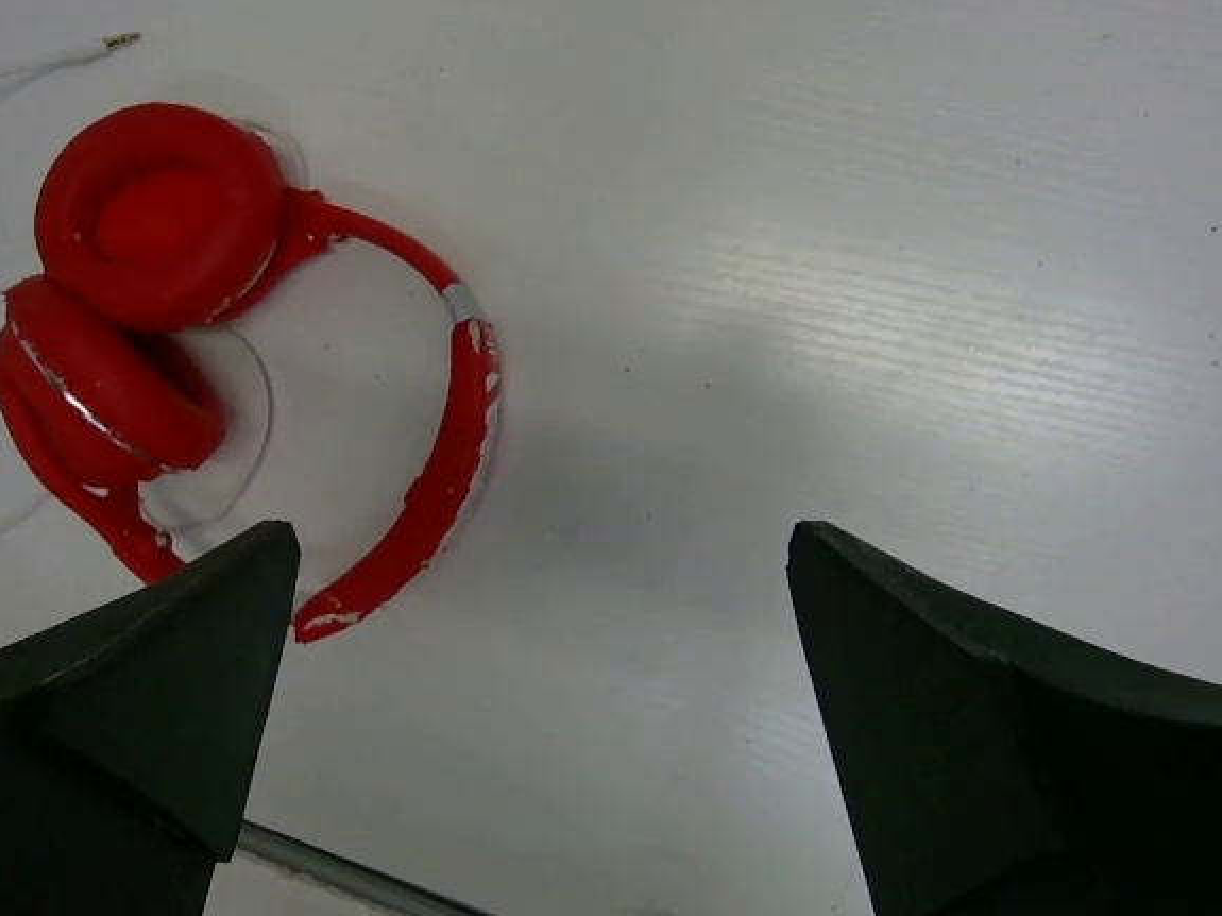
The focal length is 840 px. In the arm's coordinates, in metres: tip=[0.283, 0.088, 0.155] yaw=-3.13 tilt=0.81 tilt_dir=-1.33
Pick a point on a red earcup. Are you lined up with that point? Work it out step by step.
Red earcup: pixel (162, 205)
Spot straight below the gripper: (652, 441)
Offset right in the image: about -0.174 m
Offset up in the image: about 0.087 m
Image right, in the arm's axes = (cos(yaw), sin(yaw)) = (cos(-3.13), sin(-3.13)) = (-1.000, -0.012)
Image up, in the arm's axes = (-sin(yaw), cos(yaw)) = (0.012, -1.000)
Move = offset right * image right + offset up * image up = -0.174 * (-1.000, -0.012) + 0.087 * (0.012, -1.000) = (0.175, -0.085) m
Goal = tip + move = (0.283, 0.088) + (0.175, -0.085) = (0.458, 0.003) m
Length of the move = sqrt(0.175^2 + (-0.085)^2) = 0.195 m
Lined up (within 0.02 m)? 0.195 >= 0.02, so no
